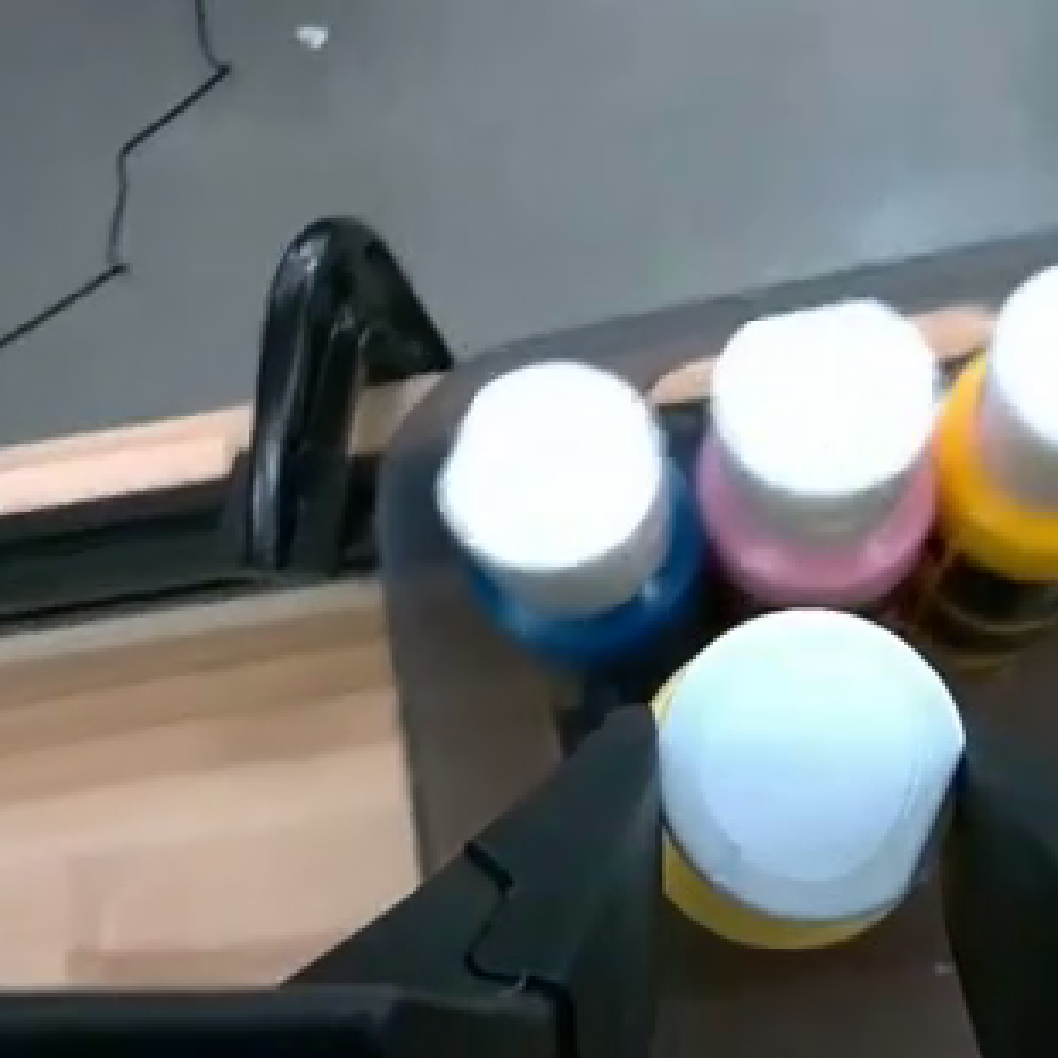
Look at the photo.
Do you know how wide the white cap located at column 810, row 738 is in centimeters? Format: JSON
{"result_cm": 2.5}
